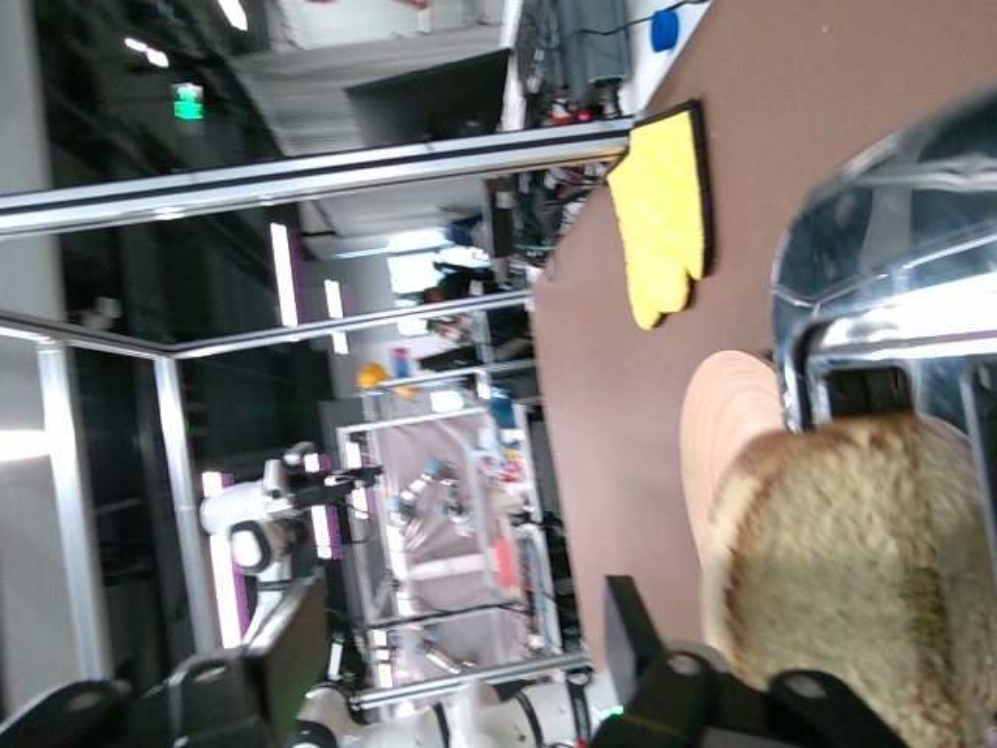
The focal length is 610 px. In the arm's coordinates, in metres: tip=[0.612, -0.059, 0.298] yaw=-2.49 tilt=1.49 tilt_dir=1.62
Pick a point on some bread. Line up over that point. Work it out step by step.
Bread: pixel (846, 568)
Where the gripper would land: (762, 547)
Gap right in the image ≈ 0.010 m
Gap up in the image ≈ 0.009 m (measured in the arm's xy plane; from this camera angle, the point appears below the landing spot)
Image right, in the arm's axes = (cos(yaw), sin(yaw)) = (cos(-2.49), sin(-2.49)) = (-0.795, -0.606)
Image up, in the arm's axes = (-sin(yaw), cos(yaw)) = (0.606, -0.795)
Move = gap right × image right + gap up × image up = 0.010 × (-0.795, -0.606) + 0.009 × (0.606, -0.795) = (-0.002, -0.013) m
New position = tip + move = (0.612, -0.059) + (-0.002, -0.013) = (0.610, -0.072) m
Length of the move = √((-0.002)² + (-0.013)²) = 0.013 m
Lined up already (within 0.02 m)? 0.013 < 0.02, so yes
